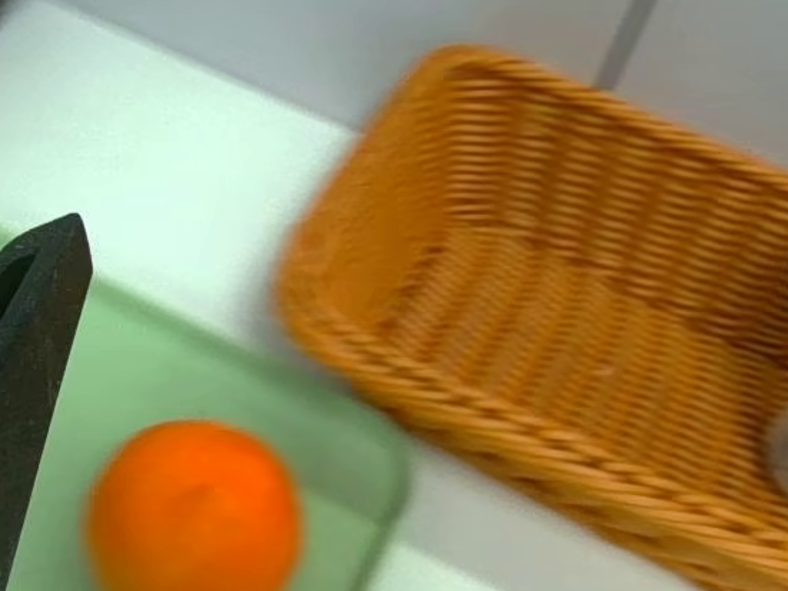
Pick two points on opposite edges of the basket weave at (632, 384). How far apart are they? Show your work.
Real size ≈ 17.9 cm
Opposite edges: (574, 517), (735, 150)
Size in the image = √((735 − 574)² + (517 − 150)²) = 401 px
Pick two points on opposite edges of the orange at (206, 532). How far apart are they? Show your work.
Real size ≈ 7.0 cm
Opposite edges: (85, 532), (301, 532)
Size in the image = 301 − 85 = 216 px
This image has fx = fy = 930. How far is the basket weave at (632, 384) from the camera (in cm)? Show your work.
Depth = focal length × real size ÷ size in the image = 930 × 17.9 ÷ 401 = 41.5 cm
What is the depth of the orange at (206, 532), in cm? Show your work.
Depth = focal length × real size ÷ size in the image = 930 × 7.0 ÷ 216 = 30.1 cm
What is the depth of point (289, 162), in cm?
49.5
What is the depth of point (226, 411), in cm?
39.1
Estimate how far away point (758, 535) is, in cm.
29.9
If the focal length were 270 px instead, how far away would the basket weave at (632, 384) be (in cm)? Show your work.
Depth = focal length × real size ÷ size in the image = 270 × 17.9 ÷ 401 = 12.1 cm
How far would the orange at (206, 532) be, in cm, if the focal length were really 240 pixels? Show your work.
Depth = focal length × real size ÷ size in the image = 240 × 7.0 ÷ 216 = 7.8 cm
